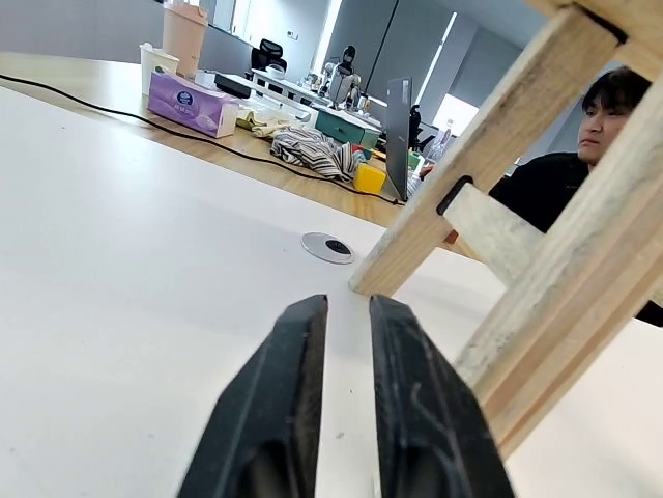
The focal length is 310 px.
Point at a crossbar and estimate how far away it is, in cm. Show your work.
Position in the image: (501, 237)
Endpoints: (474, 253), (507, 209)
Span in the image = √((507 - 474)² + (253 - 209)²) = 55 px
Real span ≈ 2.8 cm
Distance from the camera = focal length · real span / span in the image = 310 · 2.8 / 55 = 15.8 cm
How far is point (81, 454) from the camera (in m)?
0.110
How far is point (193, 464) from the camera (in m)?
0.054
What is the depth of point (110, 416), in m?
0.124
